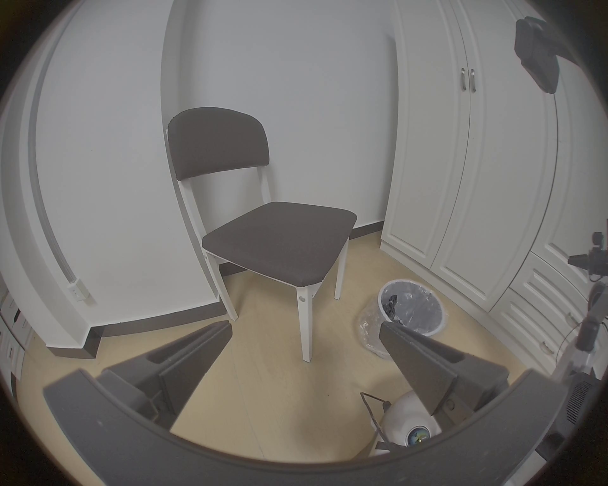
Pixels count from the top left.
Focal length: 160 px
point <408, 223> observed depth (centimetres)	86
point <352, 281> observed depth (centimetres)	87
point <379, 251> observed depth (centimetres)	111
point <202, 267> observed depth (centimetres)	55
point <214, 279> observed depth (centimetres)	53
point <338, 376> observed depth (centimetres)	46
